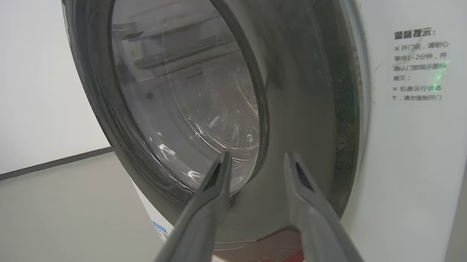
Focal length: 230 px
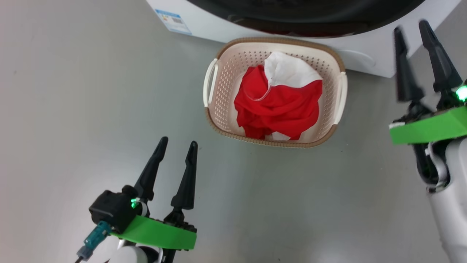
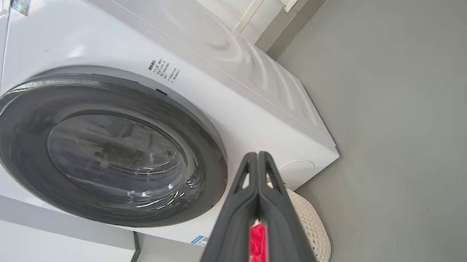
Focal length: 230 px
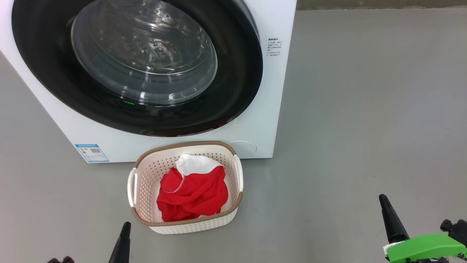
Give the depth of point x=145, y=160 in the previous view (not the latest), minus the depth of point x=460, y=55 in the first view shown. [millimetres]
486 mm

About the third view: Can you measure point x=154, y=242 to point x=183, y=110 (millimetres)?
roughly 1649 mm

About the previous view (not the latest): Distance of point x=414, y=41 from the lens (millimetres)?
roughly 589 mm

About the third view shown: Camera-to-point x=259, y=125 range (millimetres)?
roughly 514 mm

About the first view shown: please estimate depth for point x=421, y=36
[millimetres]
roughly 145 mm

